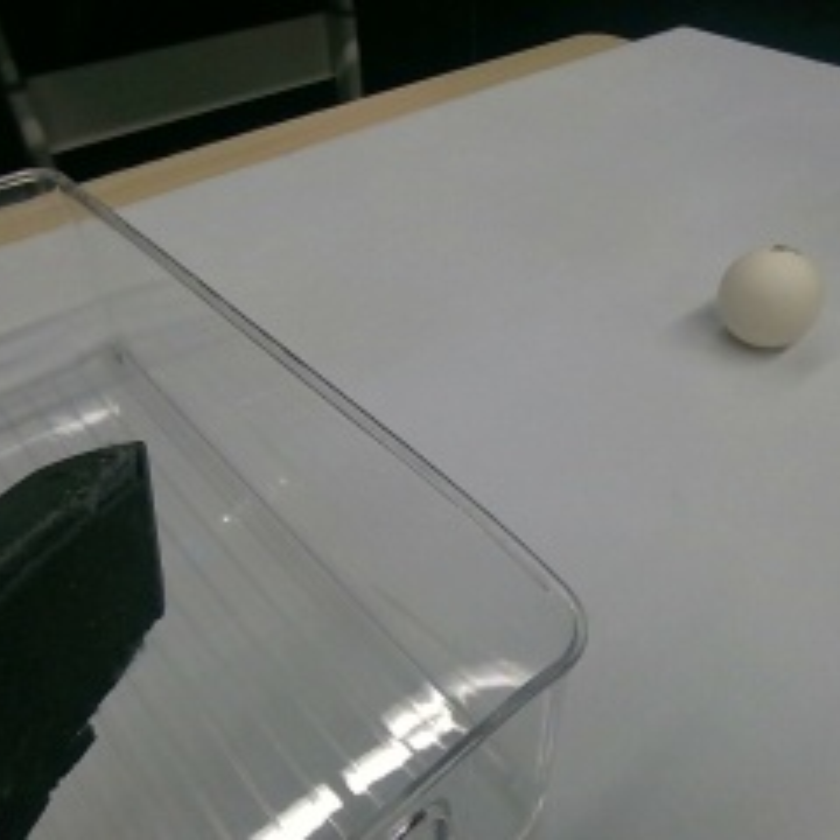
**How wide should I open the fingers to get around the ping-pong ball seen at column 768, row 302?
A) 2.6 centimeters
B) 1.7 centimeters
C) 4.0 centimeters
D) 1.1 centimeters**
C

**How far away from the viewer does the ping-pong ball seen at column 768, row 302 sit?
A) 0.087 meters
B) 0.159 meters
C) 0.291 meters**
C

